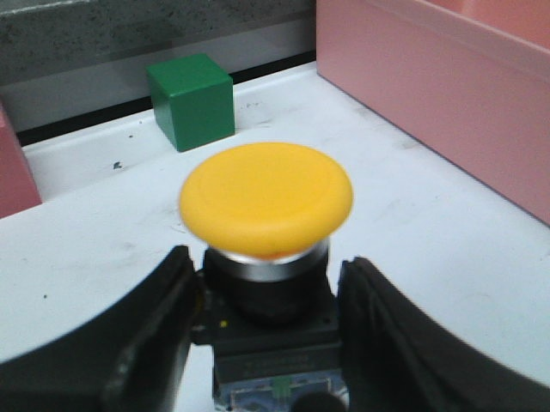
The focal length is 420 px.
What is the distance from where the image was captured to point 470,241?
25.4 cm

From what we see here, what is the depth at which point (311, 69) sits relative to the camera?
413 millimetres

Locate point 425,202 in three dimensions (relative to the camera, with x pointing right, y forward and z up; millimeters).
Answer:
(99, 278, -11)

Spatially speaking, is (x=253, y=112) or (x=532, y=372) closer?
(x=532, y=372)

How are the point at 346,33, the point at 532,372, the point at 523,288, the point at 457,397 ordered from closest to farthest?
the point at 457,397 → the point at 532,372 → the point at 523,288 → the point at 346,33

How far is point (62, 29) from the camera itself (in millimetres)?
285

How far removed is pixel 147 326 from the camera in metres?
0.080

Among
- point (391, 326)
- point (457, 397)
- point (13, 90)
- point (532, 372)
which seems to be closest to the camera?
point (457, 397)

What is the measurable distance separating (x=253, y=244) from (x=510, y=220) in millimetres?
233

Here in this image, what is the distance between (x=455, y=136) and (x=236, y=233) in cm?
24.4

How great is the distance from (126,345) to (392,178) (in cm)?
25.0

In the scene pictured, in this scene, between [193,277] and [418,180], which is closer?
[193,277]

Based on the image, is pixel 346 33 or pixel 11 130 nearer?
pixel 11 130

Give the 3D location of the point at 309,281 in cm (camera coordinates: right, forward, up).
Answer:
(0.9, 10.5, -2.4)

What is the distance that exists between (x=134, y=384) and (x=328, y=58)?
1.138ft

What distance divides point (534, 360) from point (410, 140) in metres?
0.176

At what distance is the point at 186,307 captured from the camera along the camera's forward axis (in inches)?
4.11

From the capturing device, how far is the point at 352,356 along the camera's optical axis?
0.104 metres

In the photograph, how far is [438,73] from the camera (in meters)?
0.282

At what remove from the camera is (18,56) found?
280 millimetres

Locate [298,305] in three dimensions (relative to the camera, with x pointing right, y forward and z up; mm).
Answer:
(6, 106, -30)

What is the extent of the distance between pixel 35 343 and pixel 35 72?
185mm

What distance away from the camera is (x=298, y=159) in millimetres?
109
